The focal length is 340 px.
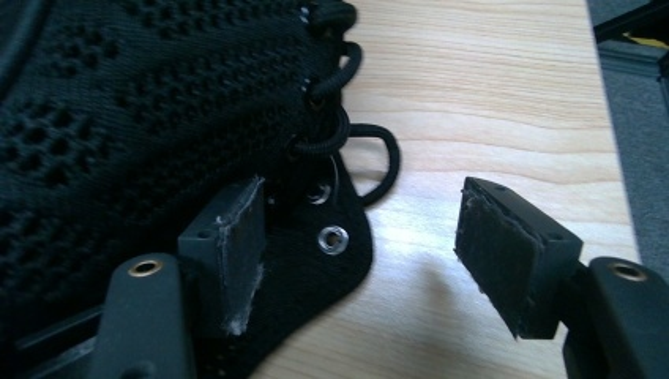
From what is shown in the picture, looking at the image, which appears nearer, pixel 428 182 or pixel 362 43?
pixel 428 182

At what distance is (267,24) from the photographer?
100 millimetres

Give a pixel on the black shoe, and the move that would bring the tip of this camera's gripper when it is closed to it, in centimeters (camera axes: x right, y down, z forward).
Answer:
(158,119), offset (-5.4, -2.4, -2.5)

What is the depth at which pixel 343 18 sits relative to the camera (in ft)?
0.374

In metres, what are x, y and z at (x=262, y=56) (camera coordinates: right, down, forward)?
(-0.021, -0.039, 0.101)

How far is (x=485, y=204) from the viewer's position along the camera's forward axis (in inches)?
3.34

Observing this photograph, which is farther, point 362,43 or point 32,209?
point 362,43

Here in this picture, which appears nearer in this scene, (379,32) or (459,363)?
(459,363)

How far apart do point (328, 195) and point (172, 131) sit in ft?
0.202

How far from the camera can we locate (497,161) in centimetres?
14.6

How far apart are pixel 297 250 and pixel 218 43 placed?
72 mm

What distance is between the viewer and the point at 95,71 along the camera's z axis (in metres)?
0.081

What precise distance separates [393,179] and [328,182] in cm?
2.7

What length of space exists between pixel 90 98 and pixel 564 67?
0.196 m

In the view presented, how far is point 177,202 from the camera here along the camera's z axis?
0.094m

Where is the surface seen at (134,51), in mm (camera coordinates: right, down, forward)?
(-48, -34, 83)

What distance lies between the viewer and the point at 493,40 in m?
0.178

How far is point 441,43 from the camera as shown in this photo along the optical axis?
7.00 inches
